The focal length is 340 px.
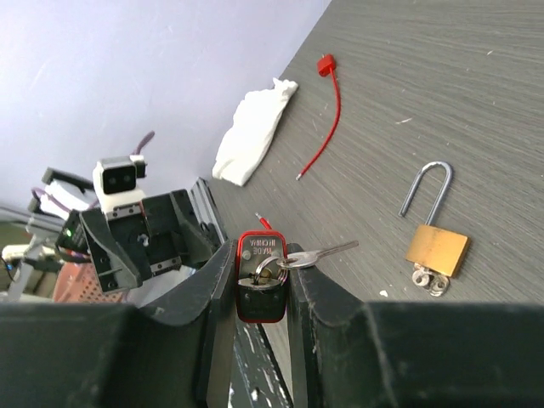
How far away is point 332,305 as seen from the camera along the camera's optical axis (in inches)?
3.03

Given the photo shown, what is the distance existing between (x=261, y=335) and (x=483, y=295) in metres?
0.327

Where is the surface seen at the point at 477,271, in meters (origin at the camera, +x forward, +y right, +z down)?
(0.327, 0.208, 0.063)

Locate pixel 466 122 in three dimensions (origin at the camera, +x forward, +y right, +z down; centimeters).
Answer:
(39.4, 23.7, -10.1)

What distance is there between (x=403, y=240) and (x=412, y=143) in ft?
0.441

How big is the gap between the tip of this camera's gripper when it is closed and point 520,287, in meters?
0.277

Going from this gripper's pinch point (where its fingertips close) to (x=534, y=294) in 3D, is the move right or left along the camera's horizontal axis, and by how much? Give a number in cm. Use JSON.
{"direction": "right", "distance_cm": 23.4}

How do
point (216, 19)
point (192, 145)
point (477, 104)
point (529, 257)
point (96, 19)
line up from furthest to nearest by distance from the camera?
point (192, 145)
point (216, 19)
point (96, 19)
point (477, 104)
point (529, 257)

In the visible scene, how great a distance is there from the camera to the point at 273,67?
848 mm

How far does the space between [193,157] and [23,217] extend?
1.498 ft

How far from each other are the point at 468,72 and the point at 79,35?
71.7 cm

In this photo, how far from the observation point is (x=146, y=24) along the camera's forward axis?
0.709 meters

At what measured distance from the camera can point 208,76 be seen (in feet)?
2.659

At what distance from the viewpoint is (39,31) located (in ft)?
2.149

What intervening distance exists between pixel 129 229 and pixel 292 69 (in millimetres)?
552

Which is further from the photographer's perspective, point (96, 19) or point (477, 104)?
point (96, 19)

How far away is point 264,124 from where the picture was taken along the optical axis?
709 mm

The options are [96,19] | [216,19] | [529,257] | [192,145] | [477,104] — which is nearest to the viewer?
[529,257]

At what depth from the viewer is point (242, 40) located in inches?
31.17

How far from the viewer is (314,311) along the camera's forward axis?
0.071m

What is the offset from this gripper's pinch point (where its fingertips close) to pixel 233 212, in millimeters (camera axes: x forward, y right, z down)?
(593, -73, -7)

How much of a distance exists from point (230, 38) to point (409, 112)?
0.501 m

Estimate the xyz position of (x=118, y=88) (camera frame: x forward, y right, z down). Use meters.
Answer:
(0.759, -0.341, -0.272)

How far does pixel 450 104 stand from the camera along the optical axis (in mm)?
420

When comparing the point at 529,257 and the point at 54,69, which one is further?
the point at 54,69

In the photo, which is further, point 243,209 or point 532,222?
point 243,209

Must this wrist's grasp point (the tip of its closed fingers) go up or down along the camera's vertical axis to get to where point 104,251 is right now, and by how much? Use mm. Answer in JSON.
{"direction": "down", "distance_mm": 31}
